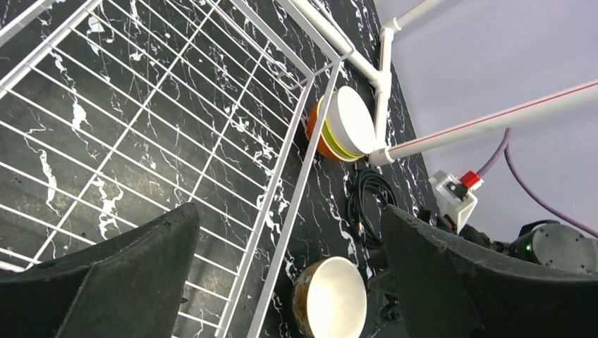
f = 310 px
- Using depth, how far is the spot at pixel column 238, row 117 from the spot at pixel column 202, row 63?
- 8.6cm
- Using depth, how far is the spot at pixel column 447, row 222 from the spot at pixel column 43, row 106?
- 46.2cm
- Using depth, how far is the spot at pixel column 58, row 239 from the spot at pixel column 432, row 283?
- 31.0cm
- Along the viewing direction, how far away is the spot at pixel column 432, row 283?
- 9.3cm
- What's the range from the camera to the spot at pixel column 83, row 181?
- 29.2cm
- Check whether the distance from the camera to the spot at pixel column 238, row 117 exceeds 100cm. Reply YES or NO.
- NO
